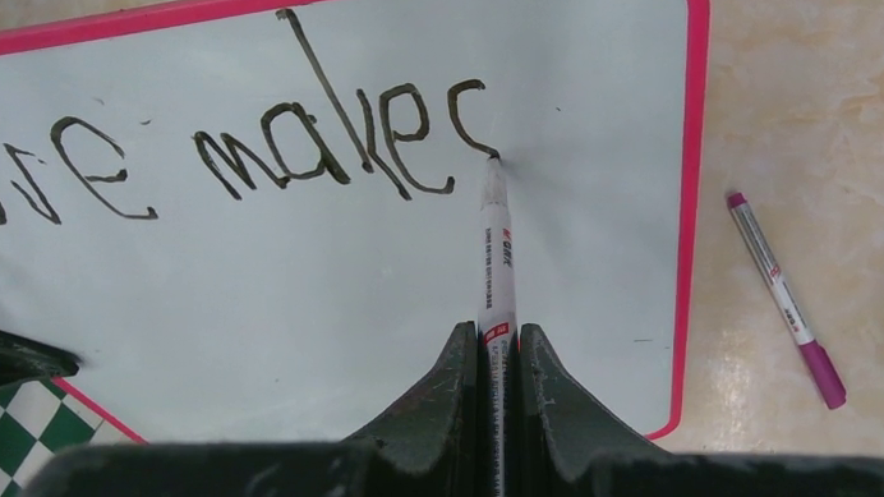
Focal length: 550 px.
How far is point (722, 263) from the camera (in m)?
0.346
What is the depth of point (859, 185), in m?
0.336
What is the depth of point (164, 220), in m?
0.230
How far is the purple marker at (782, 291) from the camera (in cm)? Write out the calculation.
Real size: about 14.2 cm
Endpoints: (732, 191), (840, 406)
Size in pixels = sqrt((840 - 732)^2 + (406 - 191)^2) = 241 px
Depth = focal length * real size / size in pixels = 550 * 14.2 / 241 = 32.4 cm
